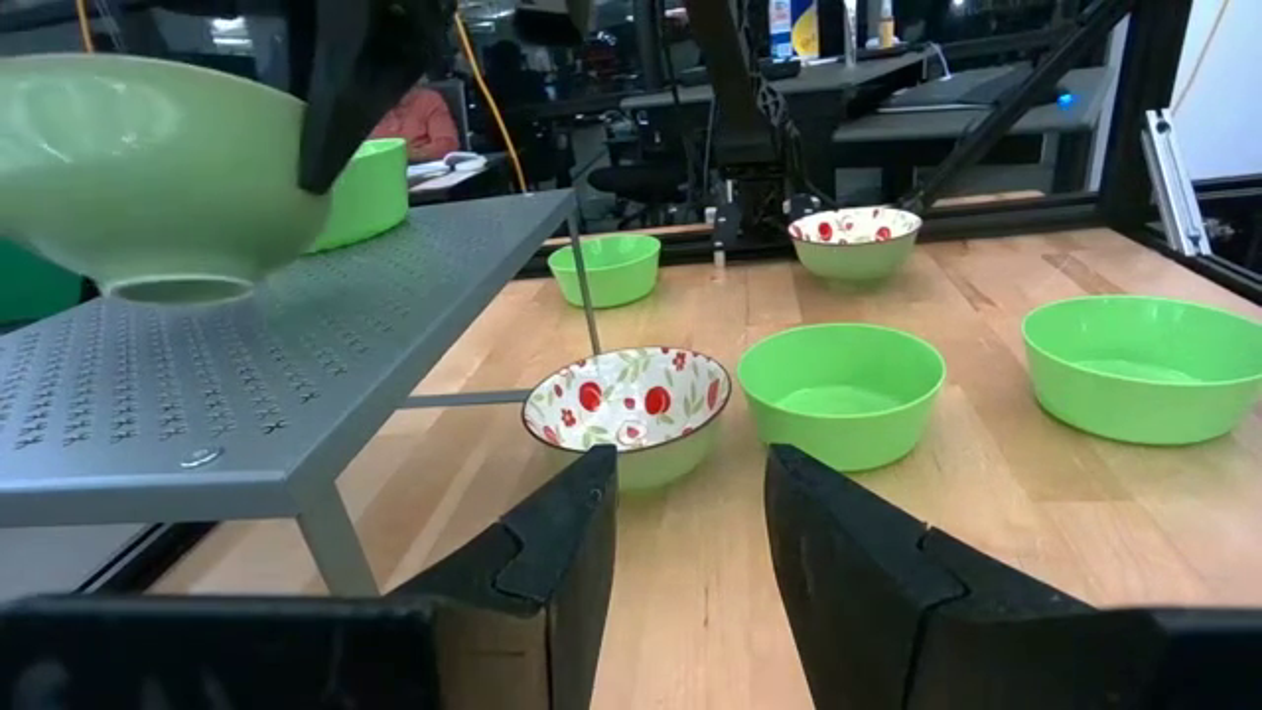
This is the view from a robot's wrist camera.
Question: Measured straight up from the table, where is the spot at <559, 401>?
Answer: about 42 millimeters

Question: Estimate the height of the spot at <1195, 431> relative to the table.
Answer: about 15 millimeters

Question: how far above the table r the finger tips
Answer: about 168 millimeters

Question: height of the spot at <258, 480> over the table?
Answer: about 156 millimeters

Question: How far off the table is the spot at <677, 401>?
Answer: about 28 millimeters

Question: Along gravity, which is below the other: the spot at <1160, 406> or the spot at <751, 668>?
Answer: the spot at <751, 668>

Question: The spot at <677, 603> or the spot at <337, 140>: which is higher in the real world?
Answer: the spot at <337, 140>

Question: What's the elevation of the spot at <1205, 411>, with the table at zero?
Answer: about 30 millimeters

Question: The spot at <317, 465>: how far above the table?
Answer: about 152 millimeters

